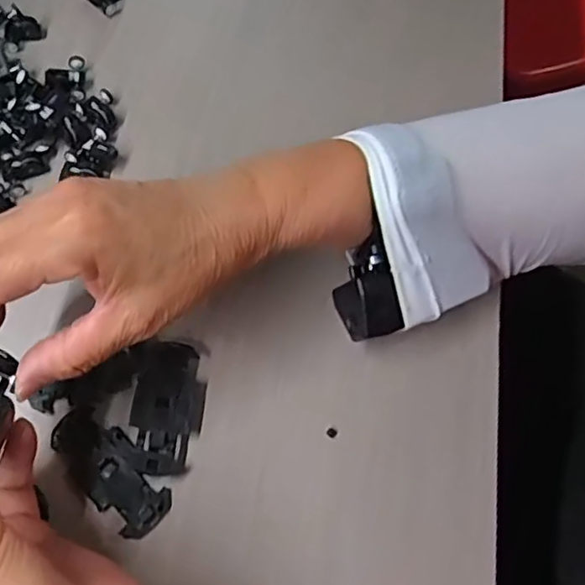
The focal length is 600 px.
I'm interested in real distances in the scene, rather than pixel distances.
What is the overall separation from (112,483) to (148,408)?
0.127 ft

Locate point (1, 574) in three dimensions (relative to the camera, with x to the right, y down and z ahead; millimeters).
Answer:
(-93, 89, 187)

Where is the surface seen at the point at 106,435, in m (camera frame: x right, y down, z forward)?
(-0.095, 0.071, 0.299)

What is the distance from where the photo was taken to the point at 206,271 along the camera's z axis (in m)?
0.250

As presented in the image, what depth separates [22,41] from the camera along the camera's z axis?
389 mm

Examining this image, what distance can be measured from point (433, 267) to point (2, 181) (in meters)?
0.252

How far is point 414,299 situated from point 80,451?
179 mm

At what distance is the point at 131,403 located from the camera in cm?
30.3

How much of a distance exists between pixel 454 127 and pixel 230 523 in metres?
0.223

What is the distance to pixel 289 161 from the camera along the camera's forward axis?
28.5cm

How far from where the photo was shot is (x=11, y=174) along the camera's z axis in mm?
343

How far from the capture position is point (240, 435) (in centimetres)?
31.3

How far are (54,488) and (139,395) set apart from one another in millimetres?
59

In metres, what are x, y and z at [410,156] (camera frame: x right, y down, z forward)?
(0.050, -0.062, 0.281)

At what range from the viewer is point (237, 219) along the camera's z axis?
25.6cm

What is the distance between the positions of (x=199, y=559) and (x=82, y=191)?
17.8 centimetres

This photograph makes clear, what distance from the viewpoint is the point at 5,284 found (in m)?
0.212

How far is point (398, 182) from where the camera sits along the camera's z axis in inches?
10.96
